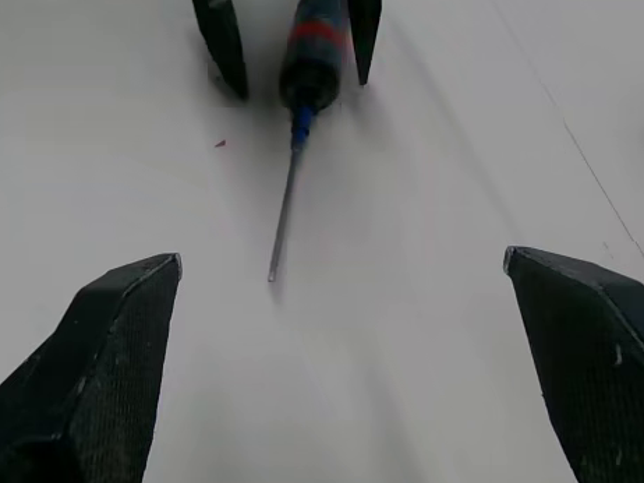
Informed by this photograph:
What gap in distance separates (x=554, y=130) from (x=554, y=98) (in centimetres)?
2.9

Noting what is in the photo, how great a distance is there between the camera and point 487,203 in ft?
1.051

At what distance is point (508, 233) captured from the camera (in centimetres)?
31.3

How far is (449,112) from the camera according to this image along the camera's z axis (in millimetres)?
345

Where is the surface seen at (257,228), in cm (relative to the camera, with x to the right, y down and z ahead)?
(-3.2, -0.7, 27.0)

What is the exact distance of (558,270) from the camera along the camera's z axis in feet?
0.285

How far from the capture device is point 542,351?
0.091 meters

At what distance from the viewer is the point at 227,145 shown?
0.288 metres

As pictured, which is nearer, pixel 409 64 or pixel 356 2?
pixel 356 2

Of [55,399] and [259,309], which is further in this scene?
[259,309]

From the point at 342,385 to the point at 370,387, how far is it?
0.042ft

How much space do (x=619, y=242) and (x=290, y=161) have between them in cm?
20.4

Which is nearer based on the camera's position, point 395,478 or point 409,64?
point 395,478

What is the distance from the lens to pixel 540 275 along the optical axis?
0.093 meters

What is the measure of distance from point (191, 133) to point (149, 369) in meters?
0.220

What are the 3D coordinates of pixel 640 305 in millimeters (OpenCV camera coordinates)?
(41, 8, 73)

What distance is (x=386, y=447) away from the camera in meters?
0.236
